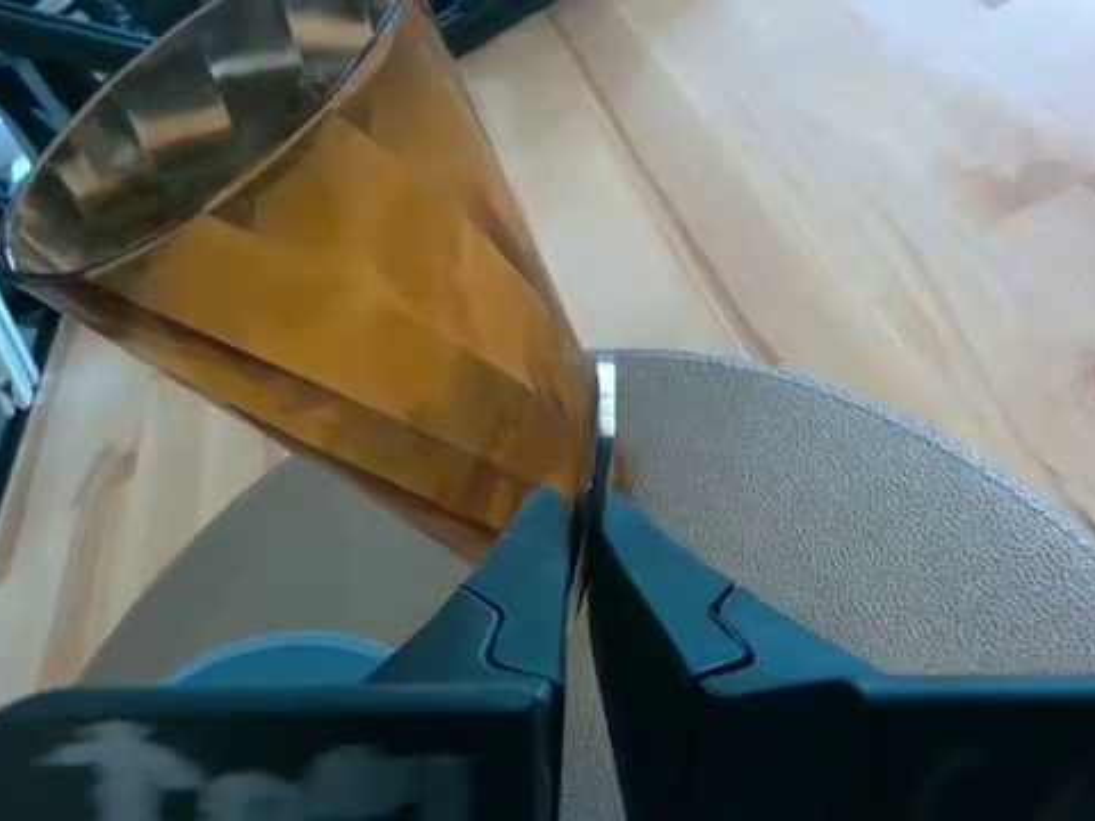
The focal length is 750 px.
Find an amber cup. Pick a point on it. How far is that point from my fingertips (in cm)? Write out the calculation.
Where the fingertips would meet: at (591, 533), depth ≈ 10.9 cm
Amber cup: at (265, 224), depth ≈ 10.8 cm
Ahead = object depth - fingertip depth = 10.8 - 10.9 = -0.1 cm
Right of the fingertips ≈ -4.7 cm
Down from the fingertips ≈ -4.5 cm
Distance = sqrt(ahead^2 + right^2 + down^2) = sqrt((-0.1)^2 + (-4.7)^2 + (-4.5)^2) = 6.5 cm
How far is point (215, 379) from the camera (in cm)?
12.8
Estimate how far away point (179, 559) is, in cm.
30.7
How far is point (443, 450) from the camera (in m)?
0.153
